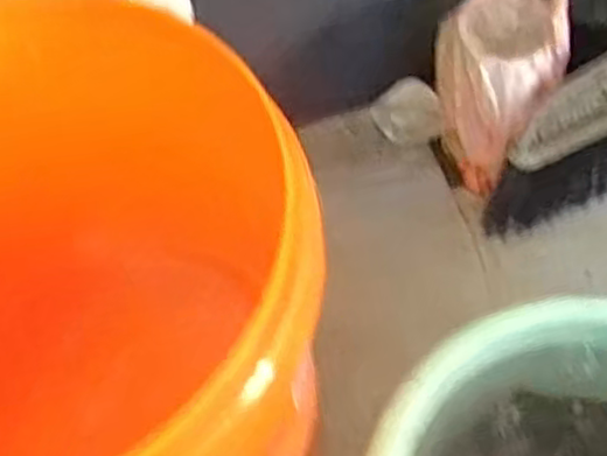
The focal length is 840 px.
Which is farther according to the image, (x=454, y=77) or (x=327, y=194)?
(x=327, y=194)

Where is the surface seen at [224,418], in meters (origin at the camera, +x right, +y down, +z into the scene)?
(-0.034, 0.083, 0.367)

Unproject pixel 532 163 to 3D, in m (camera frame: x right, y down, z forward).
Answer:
(0.197, -0.055, 0.708)

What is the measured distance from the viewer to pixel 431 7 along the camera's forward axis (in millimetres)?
810

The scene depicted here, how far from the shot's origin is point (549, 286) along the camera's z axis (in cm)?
75.1

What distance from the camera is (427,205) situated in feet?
2.611

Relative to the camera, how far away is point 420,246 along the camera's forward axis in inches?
30.96

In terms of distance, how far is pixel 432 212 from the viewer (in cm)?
79.3

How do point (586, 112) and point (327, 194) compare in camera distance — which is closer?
point (586, 112)

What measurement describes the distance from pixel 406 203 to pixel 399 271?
0.068 m

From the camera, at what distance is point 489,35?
697mm

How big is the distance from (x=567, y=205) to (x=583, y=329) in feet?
0.681

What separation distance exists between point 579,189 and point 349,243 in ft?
0.728

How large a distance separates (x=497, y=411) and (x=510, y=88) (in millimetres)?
268

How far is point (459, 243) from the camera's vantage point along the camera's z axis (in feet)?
2.551

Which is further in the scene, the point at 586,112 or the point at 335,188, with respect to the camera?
the point at 335,188

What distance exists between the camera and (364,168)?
0.830 metres

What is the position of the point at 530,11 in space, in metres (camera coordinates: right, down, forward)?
(0.192, -0.183, 0.700)

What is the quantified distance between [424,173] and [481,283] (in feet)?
0.422

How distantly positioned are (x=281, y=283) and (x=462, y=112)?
0.410 metres

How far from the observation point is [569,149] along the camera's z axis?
28.49 inches
